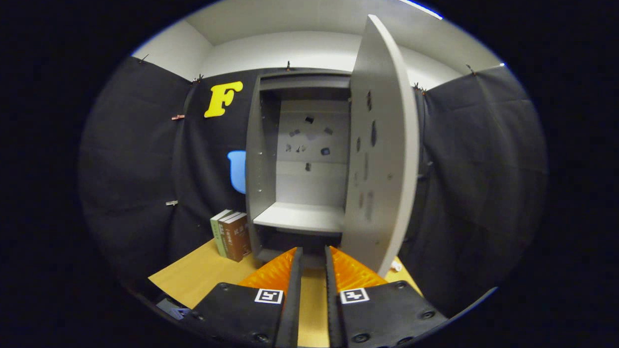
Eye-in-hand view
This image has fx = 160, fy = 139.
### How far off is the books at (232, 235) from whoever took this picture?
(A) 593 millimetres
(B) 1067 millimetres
A

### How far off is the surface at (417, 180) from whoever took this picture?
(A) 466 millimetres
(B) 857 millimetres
B

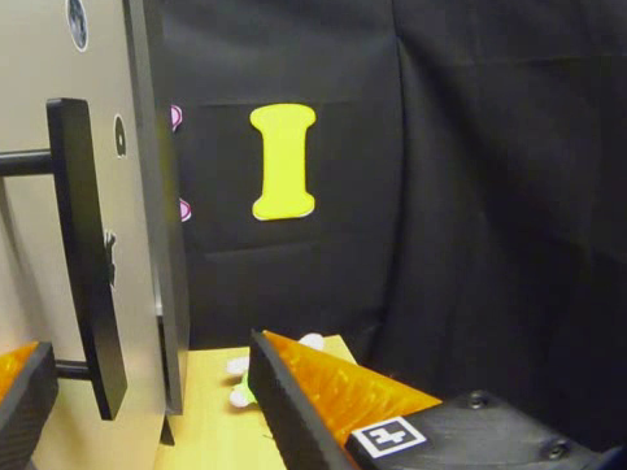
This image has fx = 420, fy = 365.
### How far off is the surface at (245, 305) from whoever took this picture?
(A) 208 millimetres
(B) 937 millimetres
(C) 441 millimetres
B

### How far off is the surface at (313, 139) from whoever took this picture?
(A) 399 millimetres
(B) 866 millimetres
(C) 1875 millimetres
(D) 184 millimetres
B

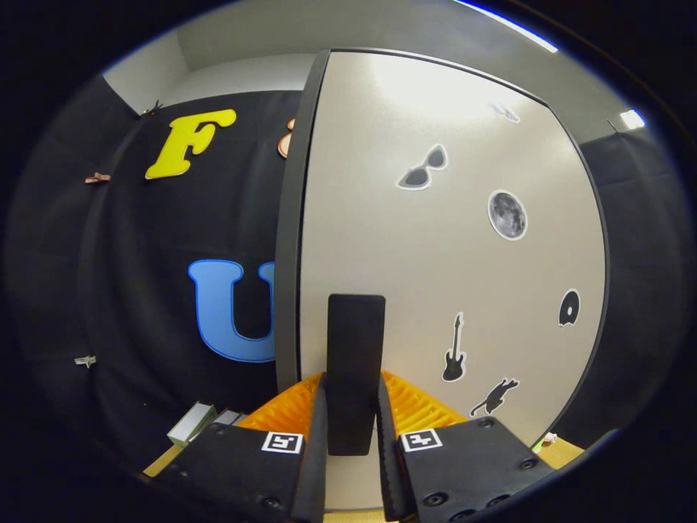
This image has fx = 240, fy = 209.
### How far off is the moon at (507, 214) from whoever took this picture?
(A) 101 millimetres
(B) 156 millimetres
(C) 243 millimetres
B

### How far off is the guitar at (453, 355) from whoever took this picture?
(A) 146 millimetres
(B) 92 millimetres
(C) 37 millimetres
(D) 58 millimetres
A

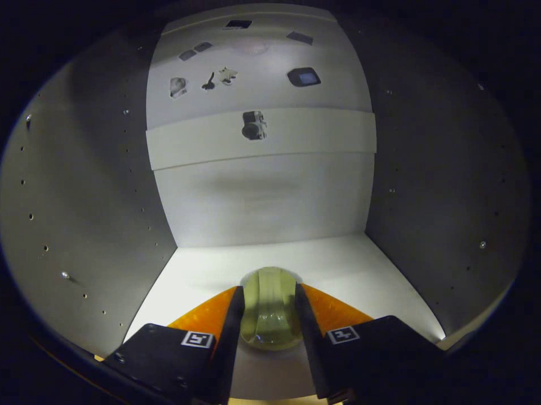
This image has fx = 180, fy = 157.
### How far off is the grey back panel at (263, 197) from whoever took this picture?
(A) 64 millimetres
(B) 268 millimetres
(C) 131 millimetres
B

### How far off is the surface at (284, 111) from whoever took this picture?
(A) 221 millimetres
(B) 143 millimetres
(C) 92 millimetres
A

